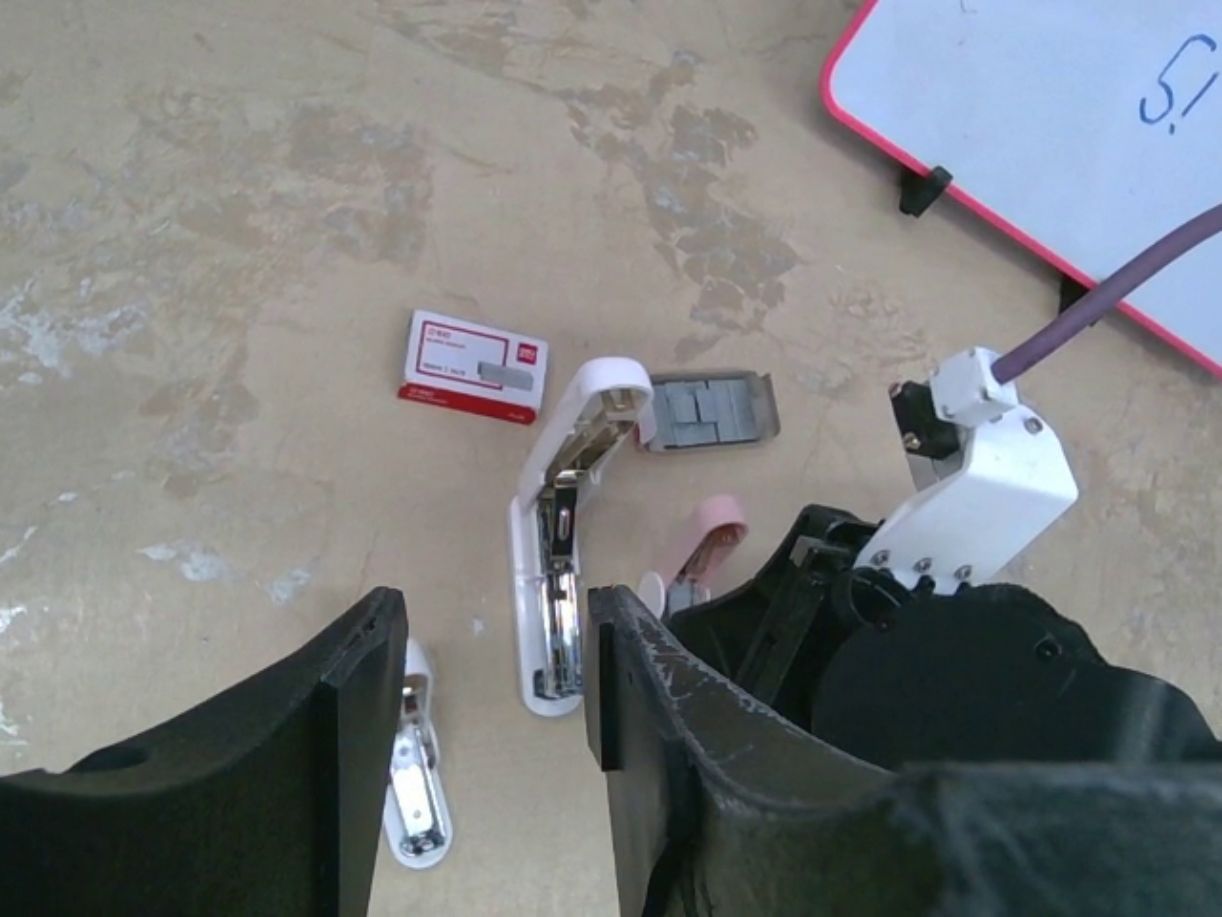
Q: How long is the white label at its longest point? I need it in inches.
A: 3
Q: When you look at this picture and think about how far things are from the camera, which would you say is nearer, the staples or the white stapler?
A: white stapler
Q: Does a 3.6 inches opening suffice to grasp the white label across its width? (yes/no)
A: yes
